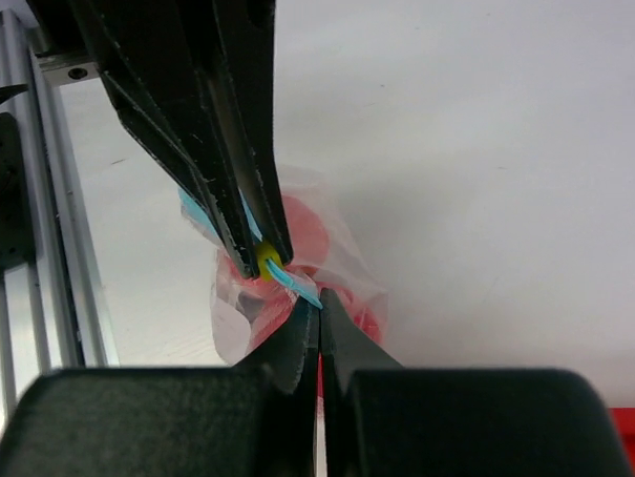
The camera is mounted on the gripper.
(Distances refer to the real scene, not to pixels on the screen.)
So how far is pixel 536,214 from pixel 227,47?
35.3 centimeters
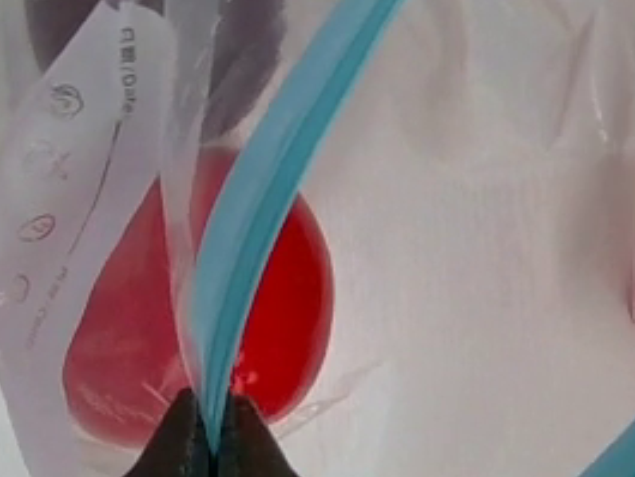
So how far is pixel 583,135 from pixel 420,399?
10.4 centimeters
